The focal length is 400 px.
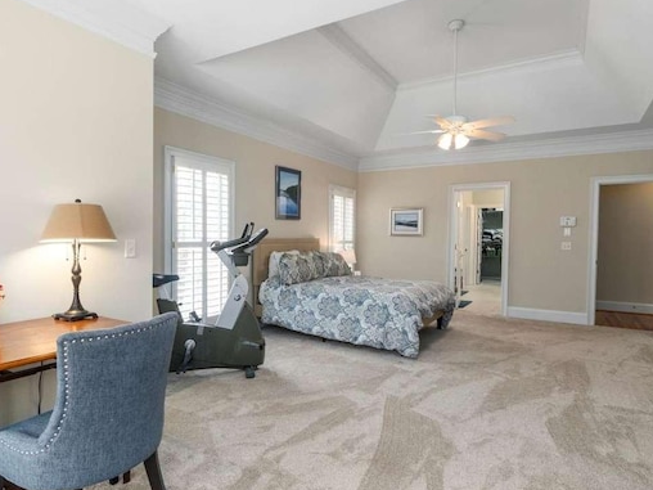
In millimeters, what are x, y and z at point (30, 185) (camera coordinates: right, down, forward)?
(-1756, -348, 2398)

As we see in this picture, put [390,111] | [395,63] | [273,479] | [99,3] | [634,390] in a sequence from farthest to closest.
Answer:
[390,111], [395,63], [634,390], [99,3], [273,479]

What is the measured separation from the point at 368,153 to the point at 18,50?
17.8 ft

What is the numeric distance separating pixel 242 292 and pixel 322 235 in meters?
3.09

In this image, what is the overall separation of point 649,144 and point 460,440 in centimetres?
547

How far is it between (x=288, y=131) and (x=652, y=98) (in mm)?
4272

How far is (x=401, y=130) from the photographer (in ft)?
20.8

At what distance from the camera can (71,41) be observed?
260cm

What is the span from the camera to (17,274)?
7.71ft

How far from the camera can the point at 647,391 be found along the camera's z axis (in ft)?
10.9

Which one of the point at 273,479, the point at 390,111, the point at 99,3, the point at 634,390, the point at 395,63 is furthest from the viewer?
the point at 390,111

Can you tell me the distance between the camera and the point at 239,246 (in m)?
3.71

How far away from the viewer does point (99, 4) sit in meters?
2.67

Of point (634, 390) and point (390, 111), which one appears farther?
point (390, 111)

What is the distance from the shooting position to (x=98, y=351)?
1411 millimetres

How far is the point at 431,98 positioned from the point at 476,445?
15.6 ft

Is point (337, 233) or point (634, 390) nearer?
point (634, 390)

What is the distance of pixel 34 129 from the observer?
7.93 ft

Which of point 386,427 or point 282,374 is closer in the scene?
point 386,427

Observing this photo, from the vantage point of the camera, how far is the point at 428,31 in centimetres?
427

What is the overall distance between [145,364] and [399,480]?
4.77ft

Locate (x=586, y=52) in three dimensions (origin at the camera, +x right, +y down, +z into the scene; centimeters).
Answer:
(292, -216, 454)

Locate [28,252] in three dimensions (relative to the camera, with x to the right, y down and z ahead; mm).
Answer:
(-1769, 48, 2396)
